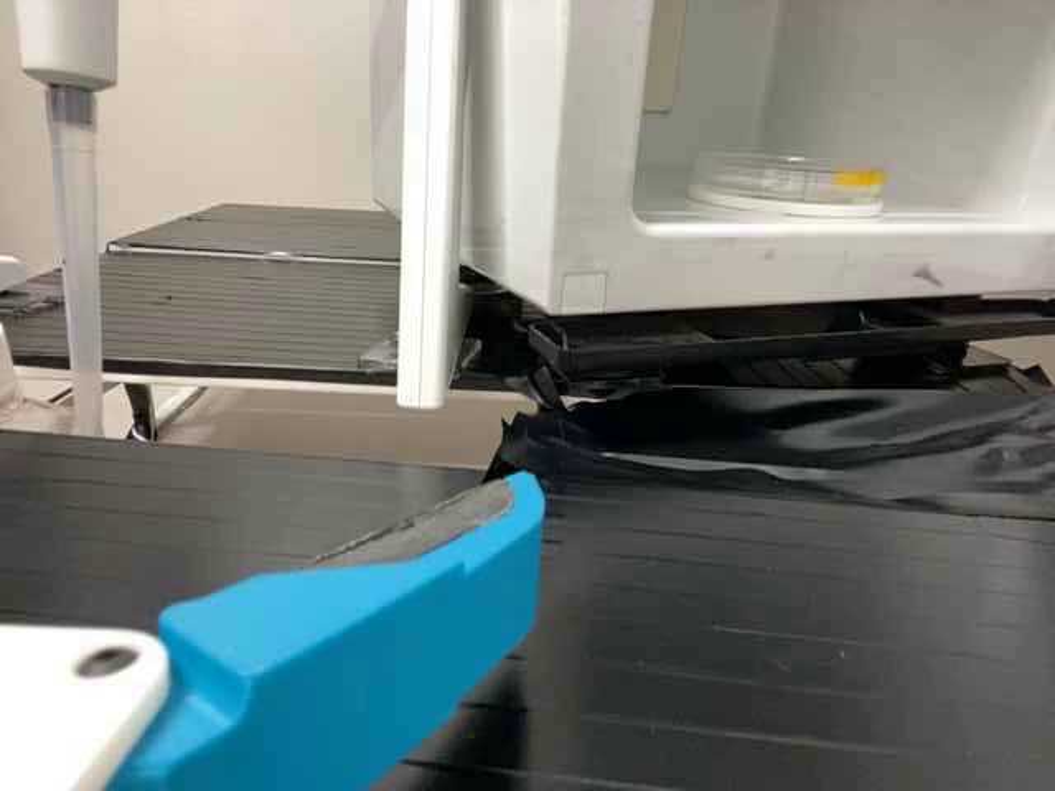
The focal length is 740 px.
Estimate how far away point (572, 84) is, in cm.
26.3
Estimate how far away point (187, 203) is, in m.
0.992
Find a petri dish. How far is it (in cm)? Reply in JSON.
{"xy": [752, 182], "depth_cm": 36.5}
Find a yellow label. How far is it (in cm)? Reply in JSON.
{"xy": [851, 180], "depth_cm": 35.7}
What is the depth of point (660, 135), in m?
0.605
